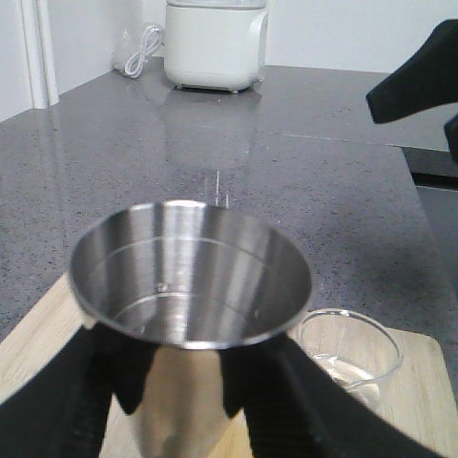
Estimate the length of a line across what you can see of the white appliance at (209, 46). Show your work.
Actual size ≈ 21.3 cm
Endpoints: (164, 46), (265, 46)
Apparent size = 265 − 164 = 101 px
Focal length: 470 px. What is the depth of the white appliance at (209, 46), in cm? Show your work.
Depth = focal length × actual size ÷ apparent size = 470 × 21.3 ÷ 101 = 99.1 cm
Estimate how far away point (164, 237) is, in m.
0.108
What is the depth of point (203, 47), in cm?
95.8
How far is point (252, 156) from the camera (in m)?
0.679
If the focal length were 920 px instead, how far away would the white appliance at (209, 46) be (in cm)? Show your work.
Depth = focal length × actual size ÷ apparent size = 920 × 21.3 ÷ 101 = 194.0 cm
